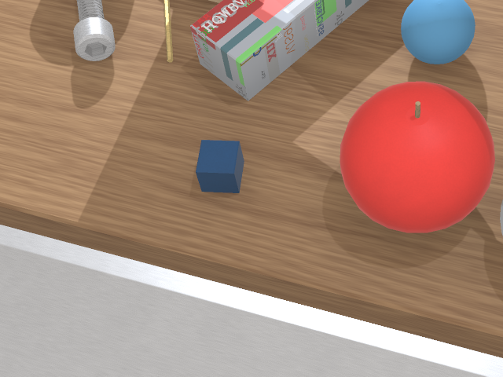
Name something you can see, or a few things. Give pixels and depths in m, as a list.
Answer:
- ball [438, 30]: 0.549 m

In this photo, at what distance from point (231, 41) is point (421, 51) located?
0.11 meters

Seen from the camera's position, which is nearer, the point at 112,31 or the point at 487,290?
the point at 487,290

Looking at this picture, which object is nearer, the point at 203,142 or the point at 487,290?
the point at 487,290

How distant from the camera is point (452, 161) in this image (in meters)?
0.47

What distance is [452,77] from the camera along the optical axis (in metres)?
0.58

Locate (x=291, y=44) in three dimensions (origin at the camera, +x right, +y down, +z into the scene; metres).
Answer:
(0.024, -0.086, 0.581)

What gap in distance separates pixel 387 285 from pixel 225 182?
0.11m

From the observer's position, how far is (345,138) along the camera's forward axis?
1.637 feet

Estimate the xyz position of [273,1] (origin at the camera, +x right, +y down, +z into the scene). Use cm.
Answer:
(1.3, -11.1, 57.6)

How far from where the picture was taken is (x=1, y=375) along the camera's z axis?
3.916 ft

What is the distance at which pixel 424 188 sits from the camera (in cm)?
47.0

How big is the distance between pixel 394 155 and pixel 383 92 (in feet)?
0.14

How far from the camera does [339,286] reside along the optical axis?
20.19 inches

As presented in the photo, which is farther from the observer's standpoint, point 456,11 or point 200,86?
point 200,86

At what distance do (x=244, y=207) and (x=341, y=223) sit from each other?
0.183 feet

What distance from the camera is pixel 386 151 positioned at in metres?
0.47

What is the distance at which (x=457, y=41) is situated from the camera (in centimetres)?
55.3
